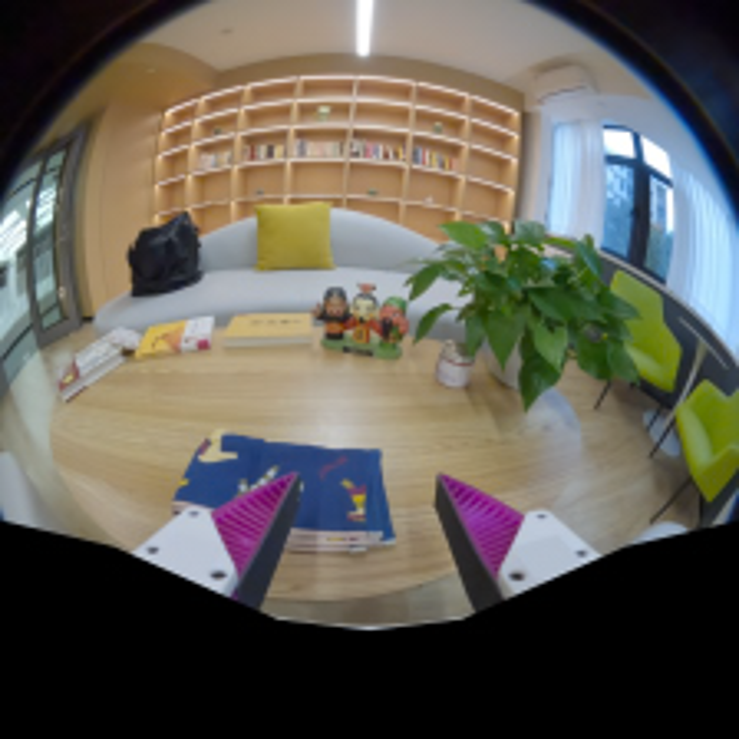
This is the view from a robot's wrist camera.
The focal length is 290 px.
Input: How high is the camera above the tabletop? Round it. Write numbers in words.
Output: Thirty-one centimetres
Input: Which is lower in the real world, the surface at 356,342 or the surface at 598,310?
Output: The surface at 356,342
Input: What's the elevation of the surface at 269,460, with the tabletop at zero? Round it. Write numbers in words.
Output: Two centimetres
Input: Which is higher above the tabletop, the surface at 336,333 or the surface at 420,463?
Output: The surface at 336,333
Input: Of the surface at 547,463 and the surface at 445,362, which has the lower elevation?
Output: The surface at 547,463
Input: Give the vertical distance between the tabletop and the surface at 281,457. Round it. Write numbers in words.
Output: Two centimetres
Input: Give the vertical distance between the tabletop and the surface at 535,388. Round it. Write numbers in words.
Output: Thirteen centimetres
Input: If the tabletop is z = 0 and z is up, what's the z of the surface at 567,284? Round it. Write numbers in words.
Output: Twenty-six centimetres
